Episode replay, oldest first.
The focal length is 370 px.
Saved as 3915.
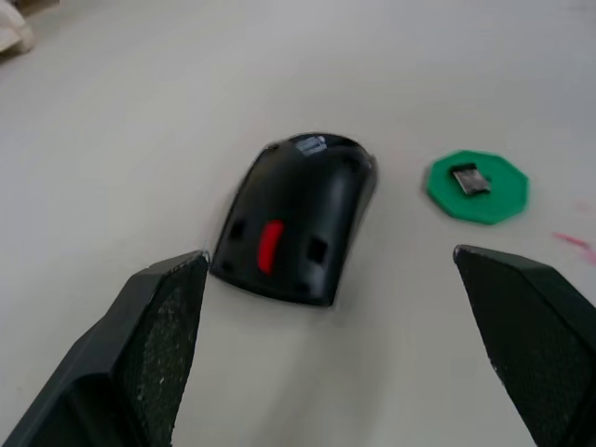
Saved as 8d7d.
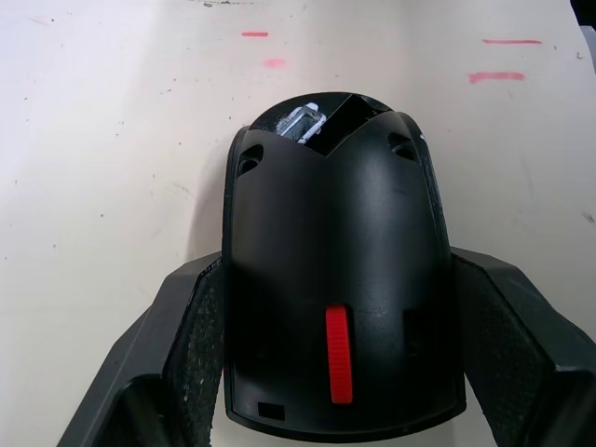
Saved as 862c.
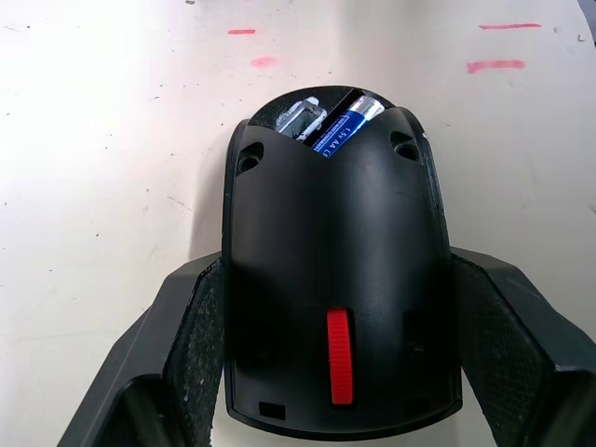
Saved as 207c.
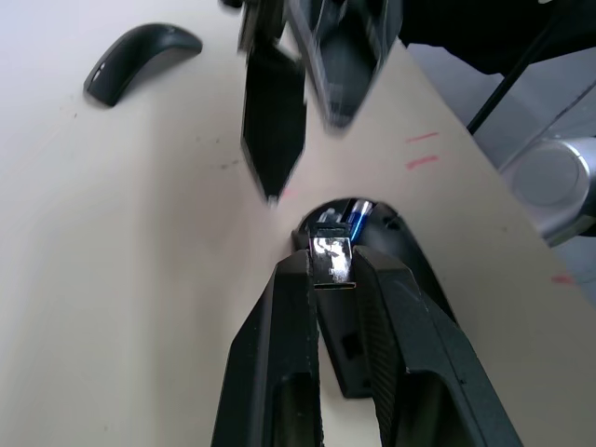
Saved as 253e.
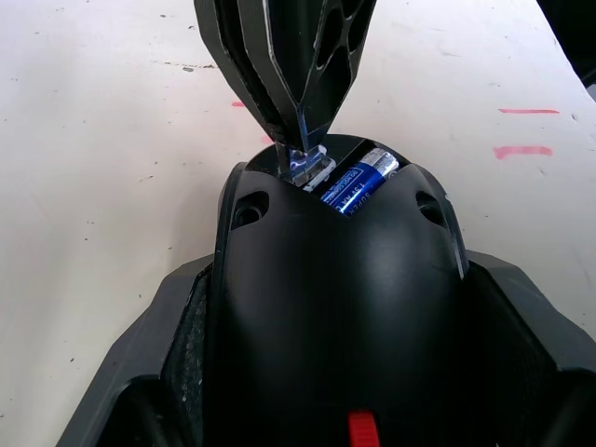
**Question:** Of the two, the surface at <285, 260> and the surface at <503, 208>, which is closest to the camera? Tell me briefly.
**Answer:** The surface at <285, 260> is nearer.

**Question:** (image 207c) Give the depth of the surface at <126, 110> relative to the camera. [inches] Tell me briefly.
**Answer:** About 12.2 inches from the camera.

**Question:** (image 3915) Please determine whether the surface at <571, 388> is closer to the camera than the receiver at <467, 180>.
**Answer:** yep

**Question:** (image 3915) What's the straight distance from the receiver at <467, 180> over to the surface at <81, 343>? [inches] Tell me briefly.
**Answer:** That's roughly 6.9 inches.

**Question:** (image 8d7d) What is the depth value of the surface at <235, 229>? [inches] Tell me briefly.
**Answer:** Depth: 3.7 inches.

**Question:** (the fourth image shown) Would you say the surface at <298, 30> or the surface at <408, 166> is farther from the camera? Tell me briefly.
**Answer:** I think the surface at <408, 166>.

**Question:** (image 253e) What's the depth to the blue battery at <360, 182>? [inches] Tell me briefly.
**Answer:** The blue battery at <360, 182> sits about 3.5 inches away.

